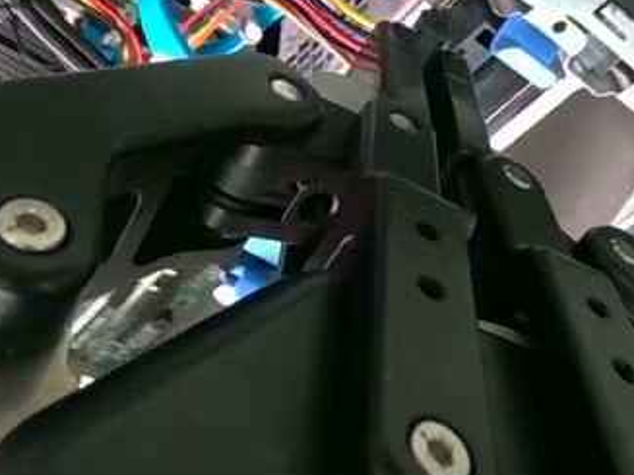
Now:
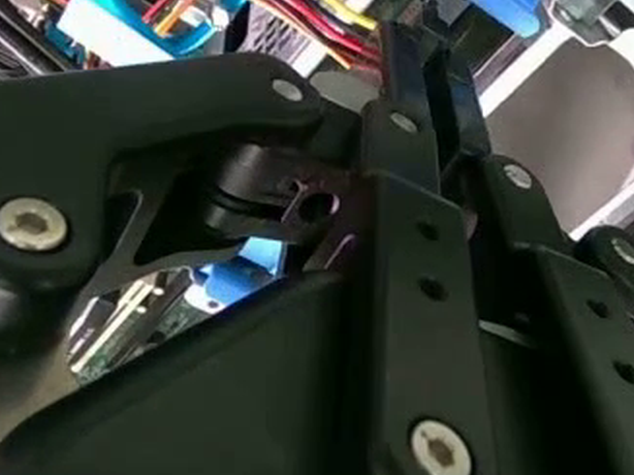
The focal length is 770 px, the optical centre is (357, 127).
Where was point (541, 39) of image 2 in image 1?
[555, 88]
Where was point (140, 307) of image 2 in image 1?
[153, 286]
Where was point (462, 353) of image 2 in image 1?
on the gripper
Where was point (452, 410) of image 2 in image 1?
on the gripper
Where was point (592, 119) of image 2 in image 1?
[594, 148]
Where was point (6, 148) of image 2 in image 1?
on the gripper
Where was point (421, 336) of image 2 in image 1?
on the gripper
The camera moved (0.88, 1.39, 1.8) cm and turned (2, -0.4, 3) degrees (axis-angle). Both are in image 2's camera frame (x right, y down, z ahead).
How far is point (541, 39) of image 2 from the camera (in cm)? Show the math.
In image 1: (555, 88)
Lens distortion: small
With the camera's turn undone = (555, 88) rotated by (-2, 0.4, -3) degrees = (559, 104)
Shift in y = 104 - 39 = 65 px
Pixels from centre = 104 - 127 = -23 px
Depth = (focal length × move down - pixels from centre × move ahead) / shift = (770 × 1.39 - (-23) × 1.8) / 65 = (1070.3 - (-41.4)) / 65 = 1111.7 / 65 = 17.1 cm
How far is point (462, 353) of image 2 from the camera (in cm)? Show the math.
In image 1: it moves with the camera, so can't triangulate
Depth by eye ≈ 7.6 cm
